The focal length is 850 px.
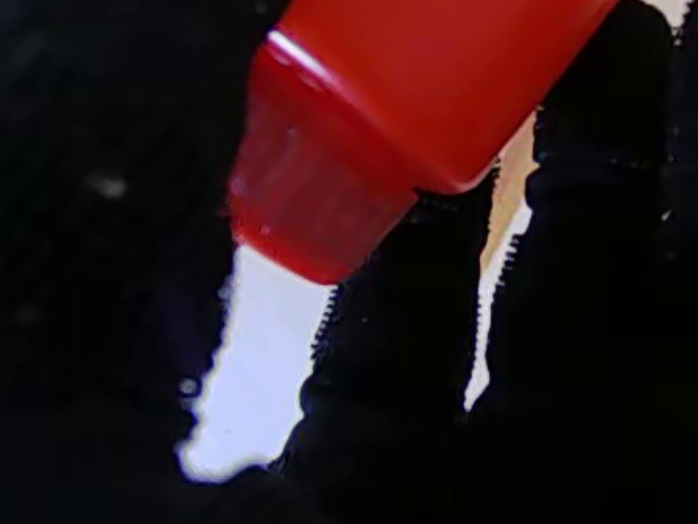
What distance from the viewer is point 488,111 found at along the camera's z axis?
4.14 inches

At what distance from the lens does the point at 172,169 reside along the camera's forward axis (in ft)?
0.225

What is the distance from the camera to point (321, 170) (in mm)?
108

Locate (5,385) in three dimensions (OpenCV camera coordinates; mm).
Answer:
(-21, 8, 60)

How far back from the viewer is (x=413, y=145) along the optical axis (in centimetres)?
10.2

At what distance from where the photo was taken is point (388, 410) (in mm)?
131

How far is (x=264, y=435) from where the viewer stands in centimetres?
25.8

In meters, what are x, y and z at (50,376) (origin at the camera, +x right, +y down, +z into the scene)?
(-0.019, 0.007, 0.062)

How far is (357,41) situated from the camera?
0.100 metres

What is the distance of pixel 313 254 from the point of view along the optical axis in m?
0.115

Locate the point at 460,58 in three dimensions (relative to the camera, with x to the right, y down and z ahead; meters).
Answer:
(0.014, -0.025, 0.102)

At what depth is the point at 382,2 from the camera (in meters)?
0.100
